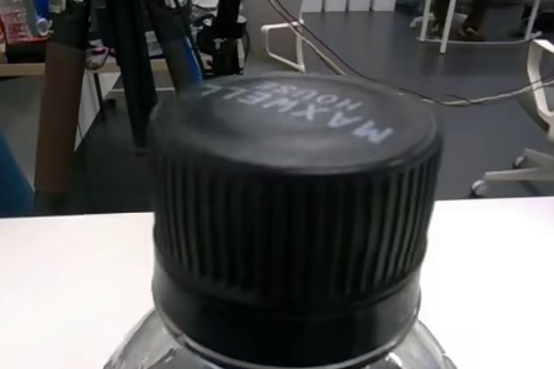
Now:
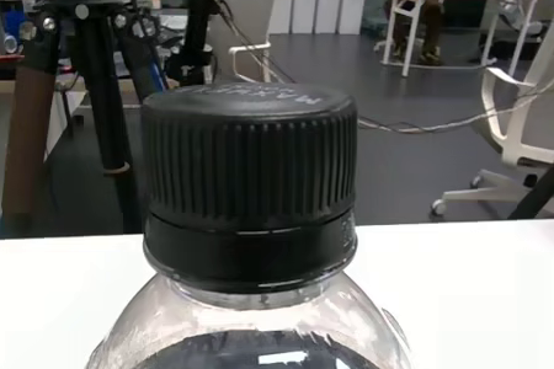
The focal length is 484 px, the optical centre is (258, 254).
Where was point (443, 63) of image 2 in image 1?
[484, 38]
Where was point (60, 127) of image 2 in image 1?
[93, 111]
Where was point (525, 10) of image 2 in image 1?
out of view
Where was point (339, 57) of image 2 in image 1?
[373, 34]
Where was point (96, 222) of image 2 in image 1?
[129, 205]
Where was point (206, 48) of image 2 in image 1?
[239, 19]
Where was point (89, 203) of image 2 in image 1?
[122, 186]
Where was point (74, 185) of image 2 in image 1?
[107, 168]
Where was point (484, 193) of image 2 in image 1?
[527, 174]
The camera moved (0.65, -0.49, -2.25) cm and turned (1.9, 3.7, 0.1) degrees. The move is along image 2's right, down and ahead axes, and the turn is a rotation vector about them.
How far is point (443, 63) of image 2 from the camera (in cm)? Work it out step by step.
Match in image 1: (484, 38)
Lens distortion: small
Corrected for the turn = (484, 38) rotated by (-1.9, -3.7, -0.1) degrees = (444, 62)
Parallax in x = 444 - 443 = 1 px, too small to triangulate
Depth ≈ 493.7 cm
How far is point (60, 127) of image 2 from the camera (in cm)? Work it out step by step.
Match in image 1: (93, 111)
Lens distortion: small
Corrected for the turn = (93, 111) rotated by (-1.9, -3.7, -0.1) degrees = (59, 125)
Parallax in y = 125 - 127 = -2 px, too small to triangulate
Depth ≈ 301.6 cm
